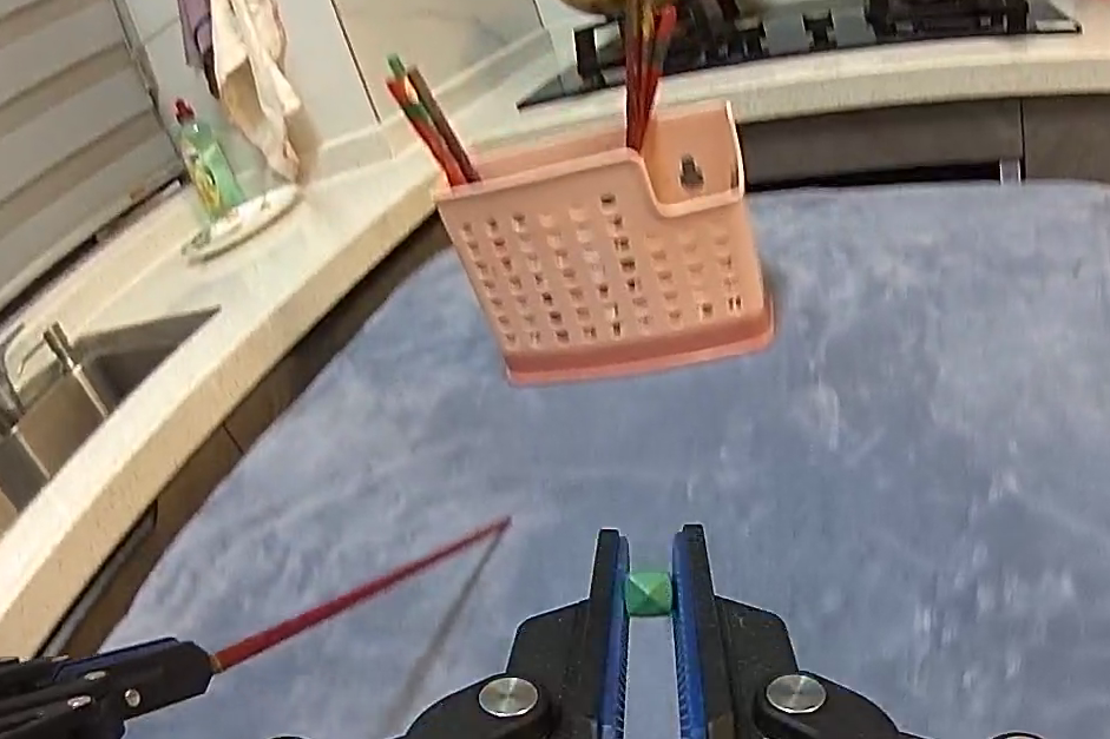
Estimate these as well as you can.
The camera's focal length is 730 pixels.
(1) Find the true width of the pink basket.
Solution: The width of the pink basket is 181 millimetres.
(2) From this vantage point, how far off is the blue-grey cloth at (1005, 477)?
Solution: The range from the camera to the blue-grey cloth at (1005, 477) is 326 millimetres.
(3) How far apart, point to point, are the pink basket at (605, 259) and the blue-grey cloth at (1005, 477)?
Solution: The distance of the pink basket at (605, 259) from the blue-grey cloth at (1005, 477) is about 257 millimetres.
